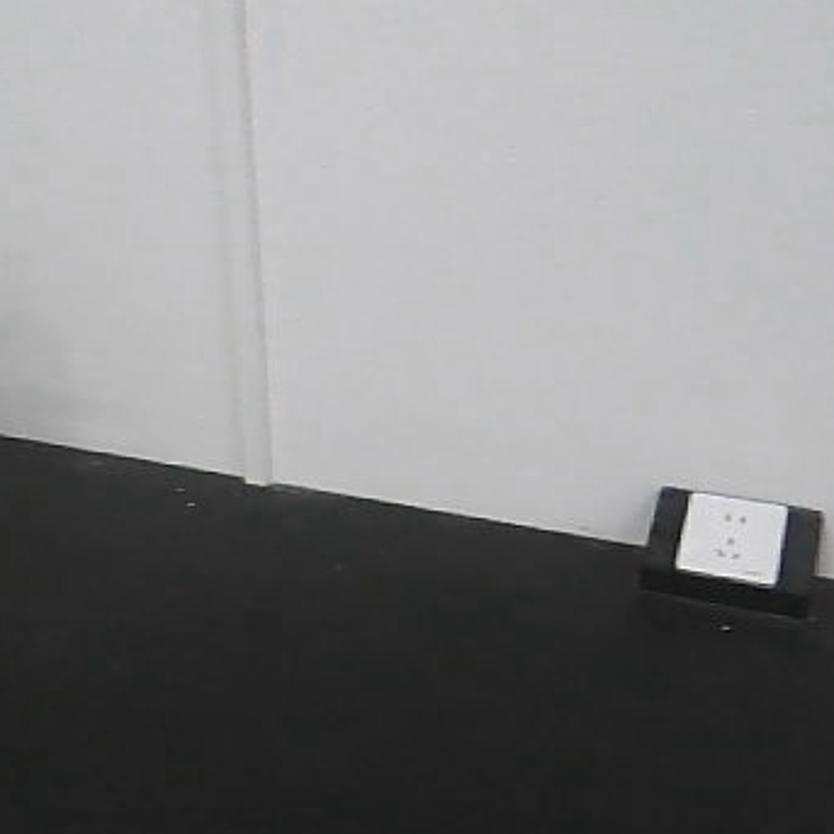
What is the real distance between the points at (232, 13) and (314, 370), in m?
0.345
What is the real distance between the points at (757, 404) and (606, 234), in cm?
20.4
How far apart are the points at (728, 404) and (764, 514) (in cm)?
10.7
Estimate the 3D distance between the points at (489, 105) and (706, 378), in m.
0.311
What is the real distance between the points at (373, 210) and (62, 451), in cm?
48.9
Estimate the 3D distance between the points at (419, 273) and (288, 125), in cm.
18.7
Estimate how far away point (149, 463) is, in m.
1.344
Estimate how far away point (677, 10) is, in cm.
98.5
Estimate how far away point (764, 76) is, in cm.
98.1
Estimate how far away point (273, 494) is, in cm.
129.3
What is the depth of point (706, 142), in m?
1.012
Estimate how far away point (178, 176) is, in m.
1.202
